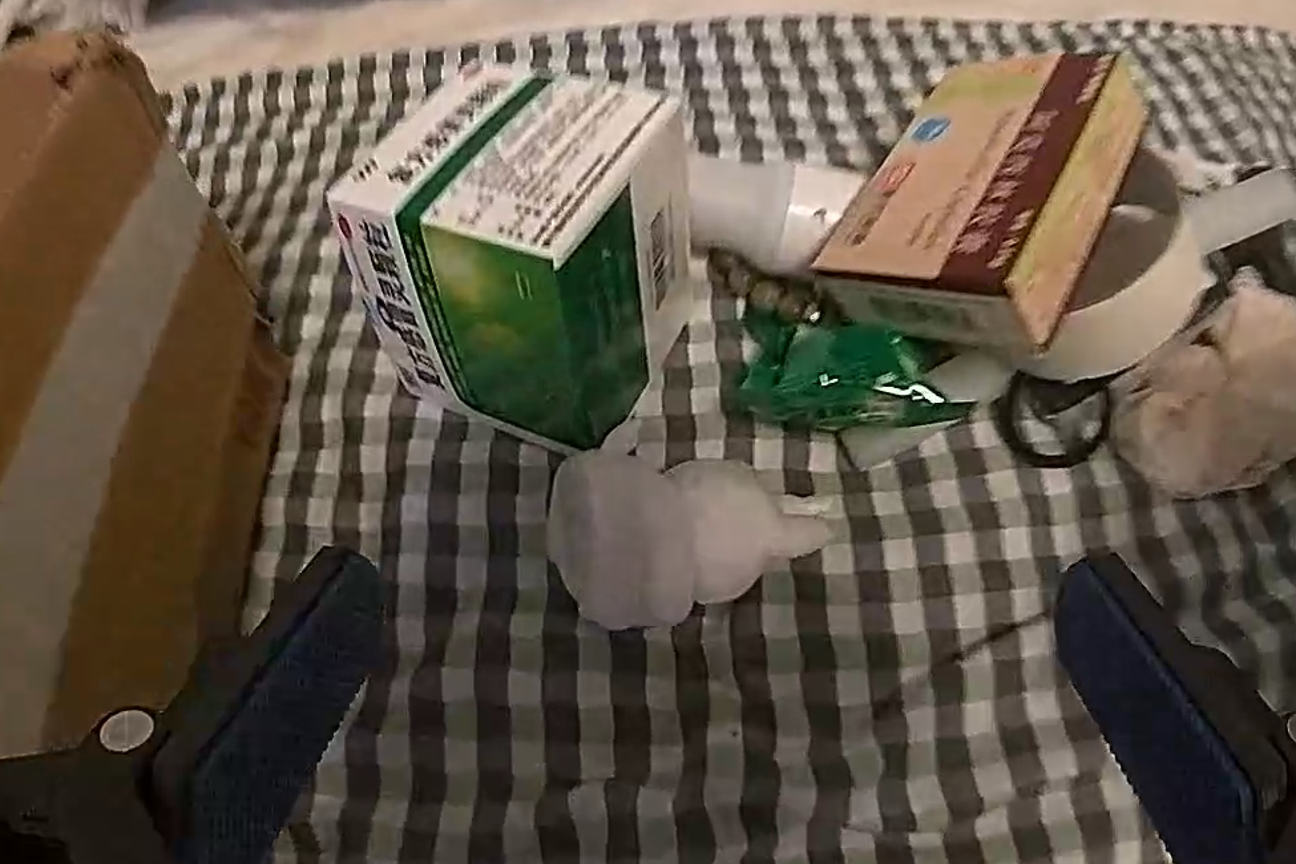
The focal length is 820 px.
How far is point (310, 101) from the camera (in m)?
0.381
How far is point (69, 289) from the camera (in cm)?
14.4
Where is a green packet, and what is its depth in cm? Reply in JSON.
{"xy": [839, 378], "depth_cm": 23.6}
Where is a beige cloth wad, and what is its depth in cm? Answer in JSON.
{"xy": [1230, 398], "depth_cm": 23.9}
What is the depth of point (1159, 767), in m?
0.075
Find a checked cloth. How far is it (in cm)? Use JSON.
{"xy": [751, 808], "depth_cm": 18.4}
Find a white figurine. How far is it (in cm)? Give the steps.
Pixel: (670, 532)
Edges: (560, 574), (755, 476)
Apparent size = sqrt((755 - 560)^2 + (574 - 476)^2) = 218 px
Actual size ≈ 5.9 cm
Depth = focal length * actual size / apparent size = 820 * 5.9 / 218 = 22.2 cm
